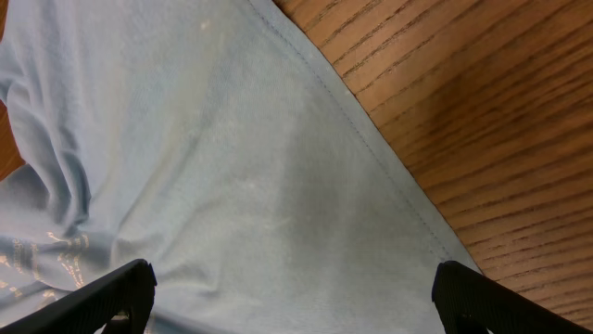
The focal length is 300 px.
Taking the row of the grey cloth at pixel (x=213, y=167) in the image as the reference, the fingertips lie below it.
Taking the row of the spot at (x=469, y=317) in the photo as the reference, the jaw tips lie above it.
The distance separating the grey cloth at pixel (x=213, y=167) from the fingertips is 4.6 inches.
